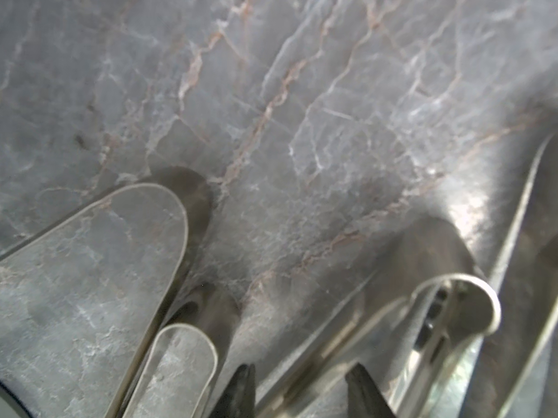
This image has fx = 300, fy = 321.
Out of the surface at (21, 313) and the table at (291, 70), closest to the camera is the table at (291, 70).
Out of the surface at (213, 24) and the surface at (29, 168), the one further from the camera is the surface at (29, 168).
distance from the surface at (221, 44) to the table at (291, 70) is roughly 1.8 centimetres
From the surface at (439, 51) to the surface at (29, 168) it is 12.8 centimetres.
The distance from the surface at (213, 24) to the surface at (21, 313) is 15.2 centimetres.
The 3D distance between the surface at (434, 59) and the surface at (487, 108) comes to 1.6 centimetres.
